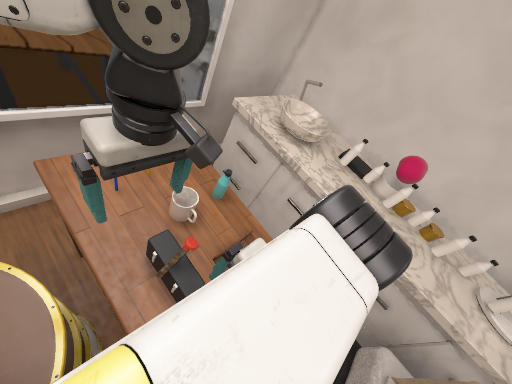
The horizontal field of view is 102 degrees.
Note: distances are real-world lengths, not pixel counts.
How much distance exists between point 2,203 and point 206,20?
184.7 cm

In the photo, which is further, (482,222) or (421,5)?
(482,222)

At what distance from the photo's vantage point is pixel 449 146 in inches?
60.82

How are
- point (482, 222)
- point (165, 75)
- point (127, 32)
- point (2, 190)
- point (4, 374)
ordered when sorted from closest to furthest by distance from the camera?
point (127, 32)
point (165, 75)
point (4, 374)
point (2, 190)
point (482, 222)

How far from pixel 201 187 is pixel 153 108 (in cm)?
82.8

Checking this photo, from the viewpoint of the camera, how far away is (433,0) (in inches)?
53.26

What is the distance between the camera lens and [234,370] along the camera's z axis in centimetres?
6.8

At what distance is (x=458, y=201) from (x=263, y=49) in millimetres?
1984

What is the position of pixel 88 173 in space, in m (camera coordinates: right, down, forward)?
(-0.175, -0.019, 0.217)

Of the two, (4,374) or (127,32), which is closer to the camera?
(127,32)

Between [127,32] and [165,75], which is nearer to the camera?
[127,32]

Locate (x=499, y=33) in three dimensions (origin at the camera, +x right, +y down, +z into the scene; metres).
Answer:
(1.448, -0.943, 1.232)

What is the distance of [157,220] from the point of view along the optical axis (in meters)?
0.818

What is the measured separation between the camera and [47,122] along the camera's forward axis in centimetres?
111.4

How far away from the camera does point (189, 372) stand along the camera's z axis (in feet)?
0.206

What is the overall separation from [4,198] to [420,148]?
289.4cm

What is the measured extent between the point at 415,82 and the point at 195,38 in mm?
1993

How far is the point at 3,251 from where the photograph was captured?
1.175 meters

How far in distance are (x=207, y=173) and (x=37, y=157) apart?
1.048 m

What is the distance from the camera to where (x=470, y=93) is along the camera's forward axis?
138.8cm

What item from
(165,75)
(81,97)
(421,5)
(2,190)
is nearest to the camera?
(165,75)

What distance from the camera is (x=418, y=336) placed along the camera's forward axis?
1249mm

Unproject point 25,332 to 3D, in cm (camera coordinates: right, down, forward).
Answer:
(-51.5, 31.4, 46.3)
